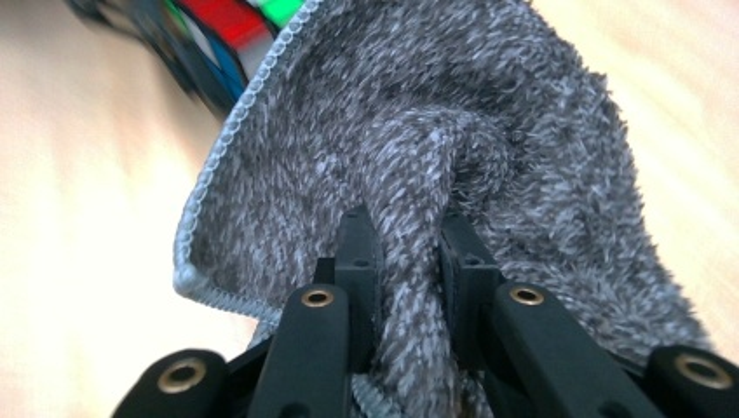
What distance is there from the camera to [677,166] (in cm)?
17.5

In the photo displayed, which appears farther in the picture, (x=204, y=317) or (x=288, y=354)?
(x=204, y=317)

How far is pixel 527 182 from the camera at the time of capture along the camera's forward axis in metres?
0.122

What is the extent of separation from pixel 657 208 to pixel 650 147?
35 millimetres

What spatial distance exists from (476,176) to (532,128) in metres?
0.029

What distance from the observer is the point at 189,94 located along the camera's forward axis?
7.94 inches

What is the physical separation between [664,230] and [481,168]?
10.0cm

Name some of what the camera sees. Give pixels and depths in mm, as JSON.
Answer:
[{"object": "cube", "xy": [229, 33], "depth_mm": 137}]

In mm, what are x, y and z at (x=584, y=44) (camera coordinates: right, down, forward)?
(126, -96, 220)

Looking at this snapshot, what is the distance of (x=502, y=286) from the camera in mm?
70

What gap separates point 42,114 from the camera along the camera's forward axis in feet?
0.639

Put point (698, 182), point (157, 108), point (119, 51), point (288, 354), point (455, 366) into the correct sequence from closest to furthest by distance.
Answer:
point (288, 354)
point (455, 366)
point (698, 182)
point (157, 108)
point (119, 51)

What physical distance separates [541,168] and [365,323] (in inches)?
3.27

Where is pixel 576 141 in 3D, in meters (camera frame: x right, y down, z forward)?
(0.068, -0.022, 0.124)

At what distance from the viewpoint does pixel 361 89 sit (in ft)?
0.369

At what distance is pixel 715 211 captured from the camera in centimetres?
16.2

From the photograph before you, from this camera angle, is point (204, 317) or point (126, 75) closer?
point (204, 317)

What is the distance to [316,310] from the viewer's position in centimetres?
6.3
